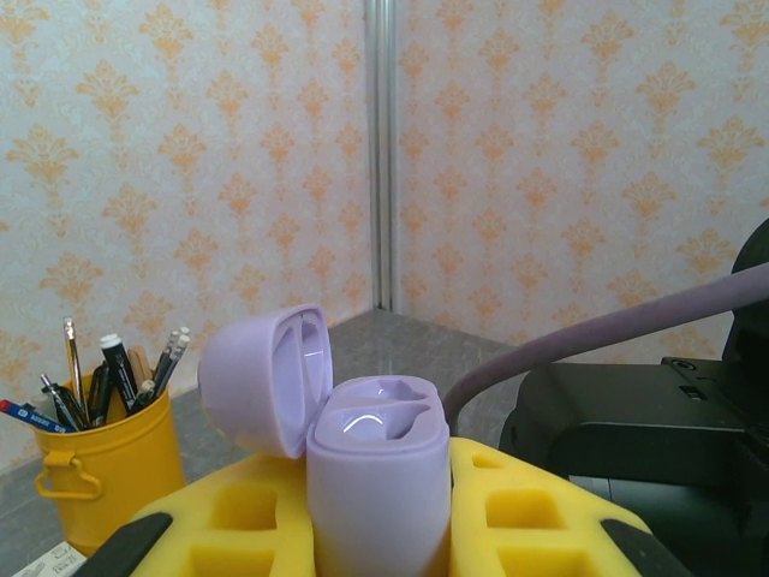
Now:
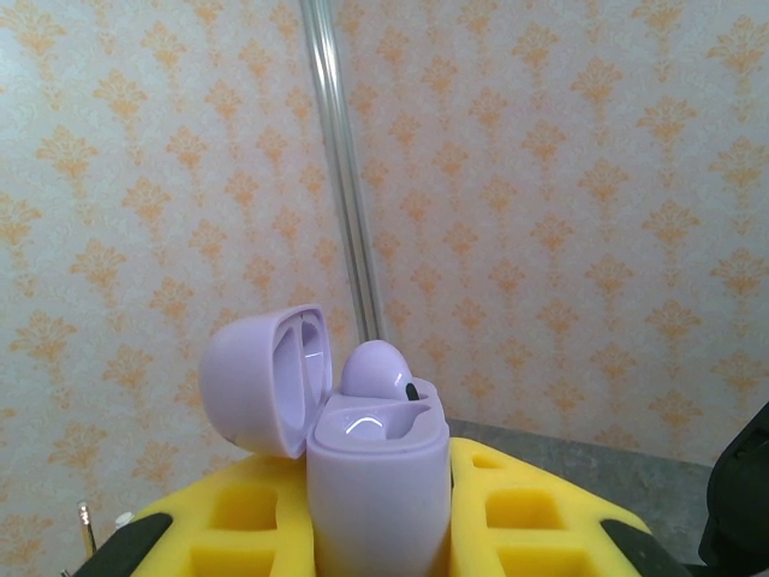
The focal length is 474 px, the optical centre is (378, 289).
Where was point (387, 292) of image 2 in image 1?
[407, 195]
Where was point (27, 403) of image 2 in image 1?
[21, 220]
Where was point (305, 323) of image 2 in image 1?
on the gripper
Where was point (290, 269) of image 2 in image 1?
[310, 149]
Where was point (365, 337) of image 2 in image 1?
[377, 239]
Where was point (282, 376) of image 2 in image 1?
on the gripper
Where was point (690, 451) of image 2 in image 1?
hidden
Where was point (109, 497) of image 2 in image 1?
[99, 337]
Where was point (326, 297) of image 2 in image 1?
[343, 188]
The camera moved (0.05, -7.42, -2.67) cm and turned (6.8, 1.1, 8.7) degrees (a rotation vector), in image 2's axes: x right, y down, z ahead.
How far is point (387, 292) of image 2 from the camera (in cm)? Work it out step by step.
Match in image 1: (407, 195)
Lens distortion: small
With the camera's turn undone = (407, 195) rotated by (-6.8, -1.1, -8.7) degrees = (387, 250)
Parallax in y = 250 - 292 = -42 px
Pixels from centre = 250 - 289 = -39 px
Depth = (focal length × move down - pixels from centre × move ahead) / parallax = (474 × (-7.42) - (-39) × (-2.67)) / (-42) = (-3517.08 - 104.13) / (-42) = -3621.21 / (-42) = 86.2 cm
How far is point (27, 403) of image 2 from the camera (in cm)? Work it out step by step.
Match in image 1: (21, 220)
Lens distortion: small
With the camera's turn undone = (21, 220) rotated by (-6.8, -1.1, -8.7) degrees = (6, 332)
Parallax in y = 332 - 403 = -71 px
Pixels from centre = 332 - 289 = 43 px
Depth = (focal length × move down - pixels from centre × move ahead) / parallax = (474 × (-7.42) - 43 × (-2.67)) / (-71) = (-3517.08 - (-114.81)) / (-71) = -3402.27 / (-71) = 47.9 cm
